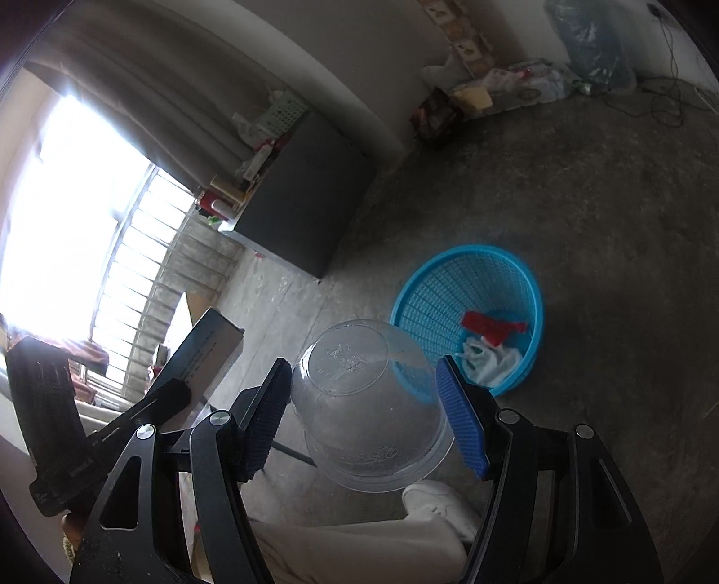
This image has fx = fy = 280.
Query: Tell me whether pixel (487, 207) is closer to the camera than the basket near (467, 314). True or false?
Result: False
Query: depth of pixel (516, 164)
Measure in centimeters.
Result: Around 64.4 cm
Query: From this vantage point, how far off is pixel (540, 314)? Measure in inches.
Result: Around 11.5 in
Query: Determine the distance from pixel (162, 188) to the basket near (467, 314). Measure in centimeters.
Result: Around 216.9 cm
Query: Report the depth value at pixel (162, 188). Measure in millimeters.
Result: Around 1532 mm
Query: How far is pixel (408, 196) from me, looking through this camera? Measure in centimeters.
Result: Around 90.3 cm
